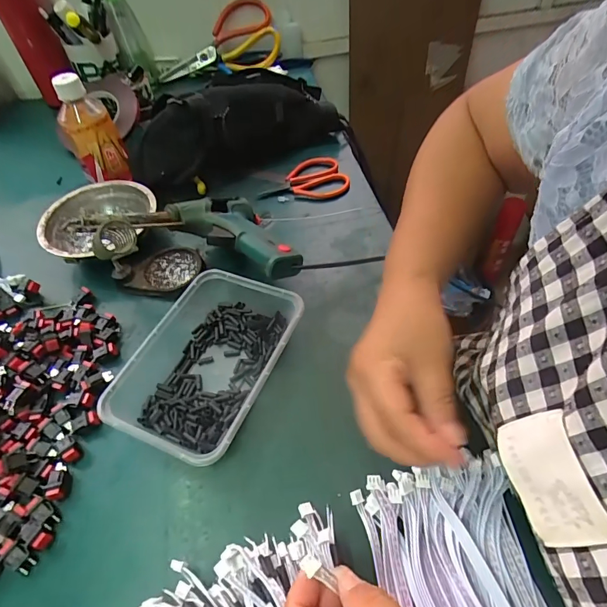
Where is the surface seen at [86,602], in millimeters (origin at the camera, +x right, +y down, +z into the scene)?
(-142, 196, 264)

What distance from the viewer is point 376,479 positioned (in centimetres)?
27.4

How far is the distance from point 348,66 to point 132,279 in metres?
0.532

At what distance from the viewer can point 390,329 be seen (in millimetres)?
255

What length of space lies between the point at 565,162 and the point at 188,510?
13.05 inches

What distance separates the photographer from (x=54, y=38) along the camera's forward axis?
606mm

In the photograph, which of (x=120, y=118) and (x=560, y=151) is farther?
(x=120, y=118)

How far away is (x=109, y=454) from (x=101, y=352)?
0.095m

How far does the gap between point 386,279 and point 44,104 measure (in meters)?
0.704

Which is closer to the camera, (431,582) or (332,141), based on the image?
(431,582)

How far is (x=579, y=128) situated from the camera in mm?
213

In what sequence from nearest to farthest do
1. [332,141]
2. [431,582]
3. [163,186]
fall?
[431,582] < [163,186] < [332,141]

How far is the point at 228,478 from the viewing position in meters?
0.310

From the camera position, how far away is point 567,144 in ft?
0.718

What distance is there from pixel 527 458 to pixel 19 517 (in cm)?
33.4

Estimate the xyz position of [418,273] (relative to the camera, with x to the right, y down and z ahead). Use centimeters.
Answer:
(8.0, -2.1, 28.1)

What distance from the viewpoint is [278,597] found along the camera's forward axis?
0.239 metres

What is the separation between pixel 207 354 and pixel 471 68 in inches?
28.05

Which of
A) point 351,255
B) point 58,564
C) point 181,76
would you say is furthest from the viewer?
point 181,76

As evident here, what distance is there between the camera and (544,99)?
0.251 m

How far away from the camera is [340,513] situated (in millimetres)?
286

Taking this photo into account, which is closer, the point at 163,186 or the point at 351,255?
the point at 351,255

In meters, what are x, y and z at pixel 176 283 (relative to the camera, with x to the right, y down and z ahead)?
(-0.136, -0.021, 0.431)
